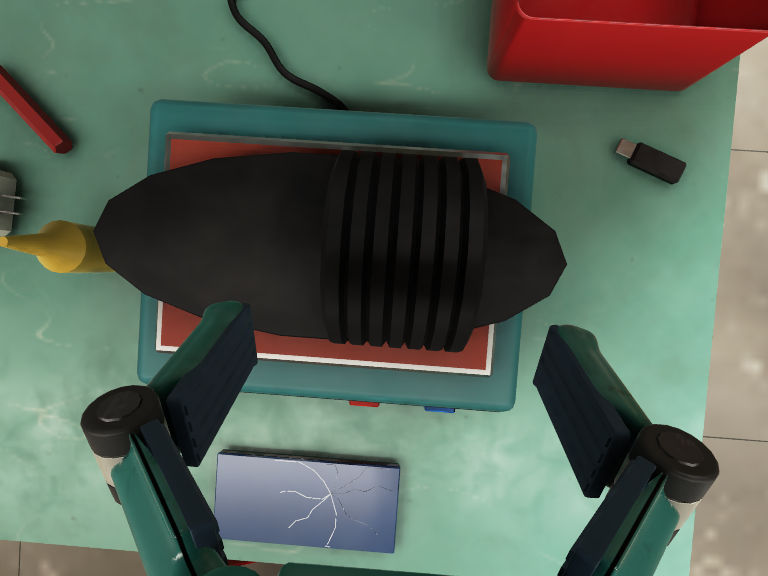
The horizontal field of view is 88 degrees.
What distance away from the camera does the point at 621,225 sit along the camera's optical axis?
321mm

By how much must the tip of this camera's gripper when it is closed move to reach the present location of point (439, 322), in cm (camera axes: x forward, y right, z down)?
(4.4, 2.1, -0.3)

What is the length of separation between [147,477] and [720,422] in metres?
1.477

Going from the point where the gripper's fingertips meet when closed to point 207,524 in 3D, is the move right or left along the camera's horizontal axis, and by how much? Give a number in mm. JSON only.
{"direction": "left", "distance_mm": 35}

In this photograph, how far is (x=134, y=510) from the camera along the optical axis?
77mm

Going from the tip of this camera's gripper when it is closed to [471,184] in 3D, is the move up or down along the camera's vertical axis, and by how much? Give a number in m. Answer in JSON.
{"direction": "up", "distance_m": 0.064}

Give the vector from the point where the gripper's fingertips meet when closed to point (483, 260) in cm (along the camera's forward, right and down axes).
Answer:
(3.5, 3.8, -3.0)

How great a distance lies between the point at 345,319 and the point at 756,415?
145.1 cm

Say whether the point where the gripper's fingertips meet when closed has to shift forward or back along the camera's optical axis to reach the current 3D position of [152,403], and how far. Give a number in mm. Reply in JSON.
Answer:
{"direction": "back", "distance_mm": 46}

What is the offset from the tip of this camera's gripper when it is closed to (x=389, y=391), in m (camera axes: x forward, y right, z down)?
(0.109, -0.001, 0.045)

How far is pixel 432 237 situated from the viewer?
6.63 inches

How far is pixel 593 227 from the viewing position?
12.66 inches

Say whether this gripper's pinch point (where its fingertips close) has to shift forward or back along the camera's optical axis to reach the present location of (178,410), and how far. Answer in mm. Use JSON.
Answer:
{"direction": "back", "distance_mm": 42}

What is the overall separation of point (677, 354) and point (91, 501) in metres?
0.504

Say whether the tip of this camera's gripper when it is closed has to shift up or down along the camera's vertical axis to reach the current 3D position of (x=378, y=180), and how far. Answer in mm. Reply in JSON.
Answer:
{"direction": "up", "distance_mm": 66}

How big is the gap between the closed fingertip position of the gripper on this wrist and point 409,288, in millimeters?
42

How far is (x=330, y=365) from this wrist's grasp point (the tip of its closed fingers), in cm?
10.8

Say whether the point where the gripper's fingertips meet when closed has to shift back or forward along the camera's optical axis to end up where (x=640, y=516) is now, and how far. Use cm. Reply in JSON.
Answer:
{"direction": "back", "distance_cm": 6.2}

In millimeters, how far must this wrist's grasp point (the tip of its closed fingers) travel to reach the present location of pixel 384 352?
97

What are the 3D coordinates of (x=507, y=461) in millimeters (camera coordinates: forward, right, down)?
(329, 102, 143)
